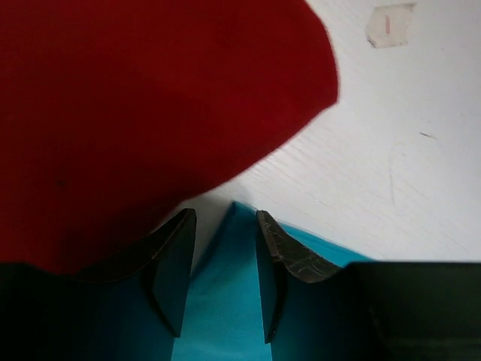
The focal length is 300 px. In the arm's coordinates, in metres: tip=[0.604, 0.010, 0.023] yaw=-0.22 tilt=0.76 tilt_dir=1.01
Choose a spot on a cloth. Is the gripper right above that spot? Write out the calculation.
Cloth: at (222, 319)
Going straight down, the gripper lands at: (221, 213)
Gap right in the picture ≈ -0.001 m
Gap up in the picture ≈ -0.060 m
Picture right, in the arm's axes = (cos(yaw), sin(yaw)) = (cos(-0.22), sin(-0.22)) = (0.976, -0.218)
Picture up, in the arm's axes = (-sin(yaw), cos(yaw)) = (0.218, 0.976)
Move = gap right · picture right + gap up · picture up = -0.001 · (0.976, -0.218) + (-0.060) · (0.218, 0.976) = (-0.014, -0.058) m
Target = tip + move = (0.604, 0.010) + (-0.014, -0.058) = (0.590, -0.048) m
Distance to move = √((-0.014)² + (-0.058)²) = 0.060 m
Lined up (within 0.02 m)? 0.060 ≥ 0.02, so no
